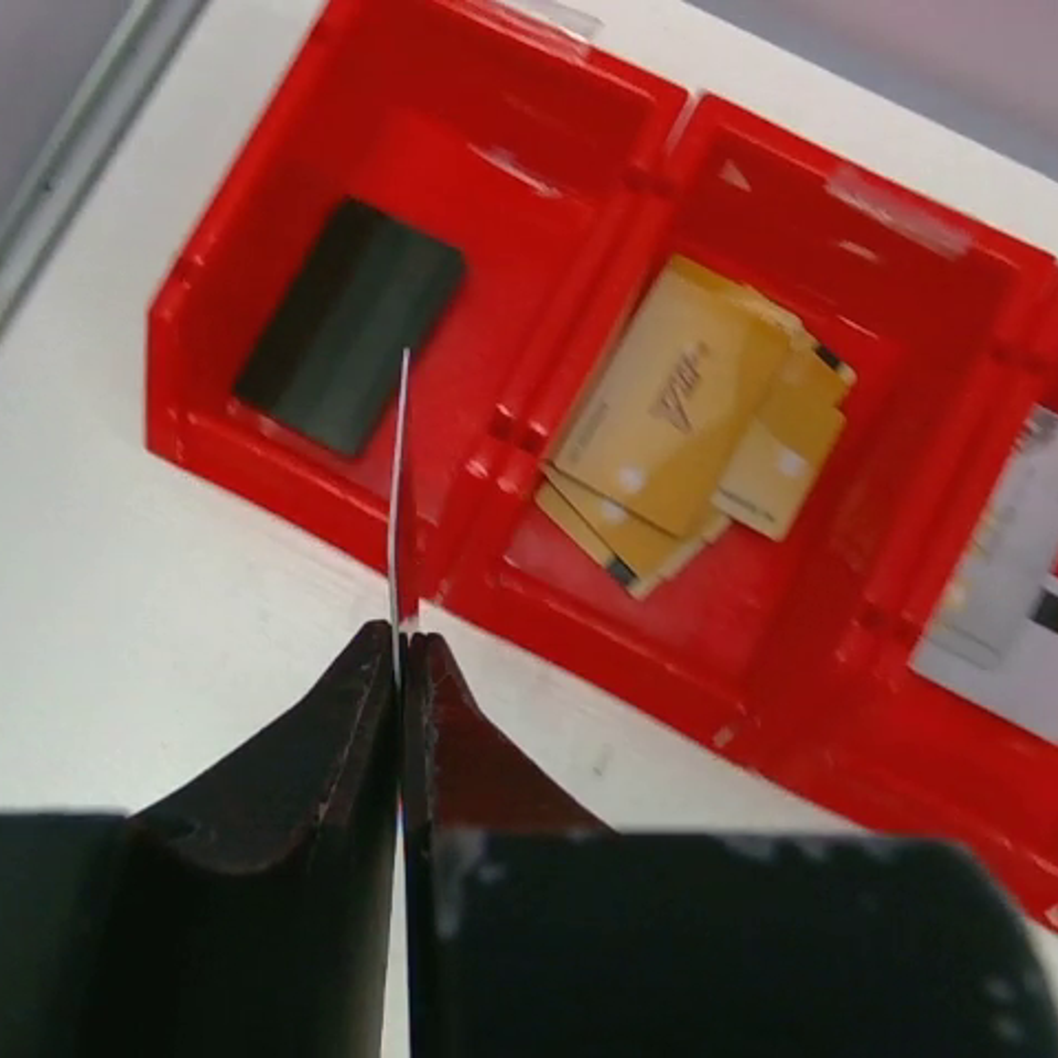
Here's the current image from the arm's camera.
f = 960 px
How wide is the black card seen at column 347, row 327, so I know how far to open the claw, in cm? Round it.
Approx. 5 cm

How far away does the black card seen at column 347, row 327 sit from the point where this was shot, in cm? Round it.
Approx. 36 cm

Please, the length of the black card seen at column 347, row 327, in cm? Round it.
Approx. 9 cm

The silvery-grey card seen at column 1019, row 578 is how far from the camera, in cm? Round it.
Approx. 34 cm

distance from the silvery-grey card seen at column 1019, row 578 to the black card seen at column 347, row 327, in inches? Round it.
Approx. 10 in

